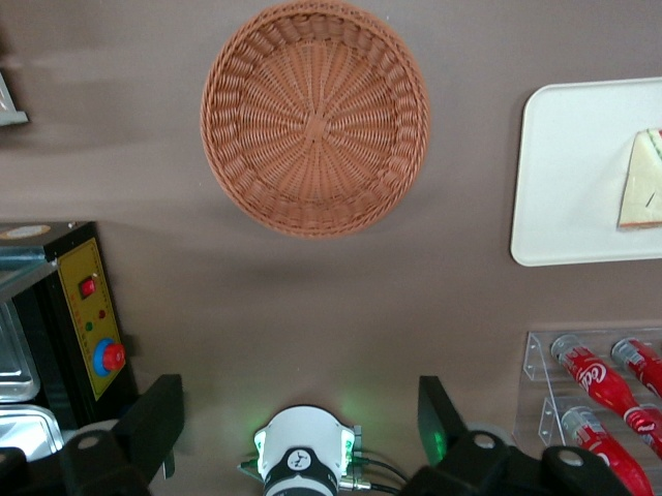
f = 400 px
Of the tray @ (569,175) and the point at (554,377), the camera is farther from the point at (554,377).
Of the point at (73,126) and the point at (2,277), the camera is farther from the point at (73,126).
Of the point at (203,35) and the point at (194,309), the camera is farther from the point at (194,309).
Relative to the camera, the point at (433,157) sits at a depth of fifty-eight centimetres.
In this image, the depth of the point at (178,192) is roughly fifty-nine centimetres.
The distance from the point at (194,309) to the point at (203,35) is forty-one centimetres.
